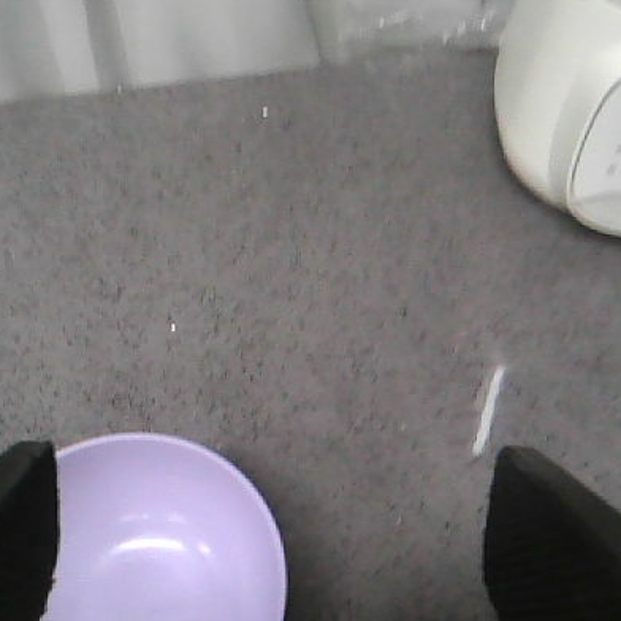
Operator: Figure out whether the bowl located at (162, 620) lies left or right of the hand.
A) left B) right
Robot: A) left
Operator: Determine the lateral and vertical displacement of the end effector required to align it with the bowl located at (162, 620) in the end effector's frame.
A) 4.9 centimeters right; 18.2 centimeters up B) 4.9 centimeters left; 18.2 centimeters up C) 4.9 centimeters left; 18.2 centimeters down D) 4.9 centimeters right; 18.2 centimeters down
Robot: C) 4.9 centimeters left; 18.2 centimeters down
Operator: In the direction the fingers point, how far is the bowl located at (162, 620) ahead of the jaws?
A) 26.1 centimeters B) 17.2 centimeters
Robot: B) 17.2 centimeters
